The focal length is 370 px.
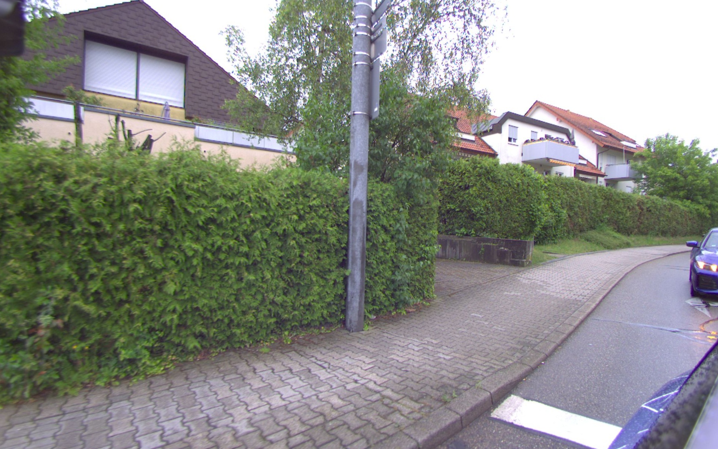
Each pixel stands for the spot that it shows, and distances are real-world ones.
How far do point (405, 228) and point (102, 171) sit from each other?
13.4 ft

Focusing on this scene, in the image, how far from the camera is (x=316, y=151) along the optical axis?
5.44 m

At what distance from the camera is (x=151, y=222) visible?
3.33 m

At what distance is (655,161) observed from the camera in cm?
3396

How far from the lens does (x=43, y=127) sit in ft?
34.7

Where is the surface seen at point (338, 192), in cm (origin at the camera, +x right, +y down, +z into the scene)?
(-27, -40, 491)

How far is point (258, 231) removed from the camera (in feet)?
13.1

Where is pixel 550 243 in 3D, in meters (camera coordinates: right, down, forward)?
(9.03, 0.84, 17.81)

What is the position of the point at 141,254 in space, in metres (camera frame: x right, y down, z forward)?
(-1.94, 0.26, 3.30)

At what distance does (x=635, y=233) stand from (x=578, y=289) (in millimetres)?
21673

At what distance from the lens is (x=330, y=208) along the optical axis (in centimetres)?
477

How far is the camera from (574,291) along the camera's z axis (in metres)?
7.74

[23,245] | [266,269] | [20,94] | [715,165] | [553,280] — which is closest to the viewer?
[23,245]

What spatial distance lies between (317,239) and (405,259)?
1795mm

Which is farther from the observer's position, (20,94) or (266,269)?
(20,94)

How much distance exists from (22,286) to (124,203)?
3.00 ft

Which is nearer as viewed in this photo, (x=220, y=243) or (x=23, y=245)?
(x=23, y=245)

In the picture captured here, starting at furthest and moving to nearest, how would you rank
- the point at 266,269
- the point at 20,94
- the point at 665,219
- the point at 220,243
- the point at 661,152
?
the point at 661,152, the point at 665,219, the point at 20,94, the point at 266,269, the point at 220,243

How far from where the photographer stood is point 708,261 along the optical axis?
779 cm

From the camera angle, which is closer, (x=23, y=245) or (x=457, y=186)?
(x=23, y=245)

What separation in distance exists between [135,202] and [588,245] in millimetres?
20788

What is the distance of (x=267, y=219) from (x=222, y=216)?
1.75 feet

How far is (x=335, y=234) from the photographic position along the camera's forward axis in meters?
4.86
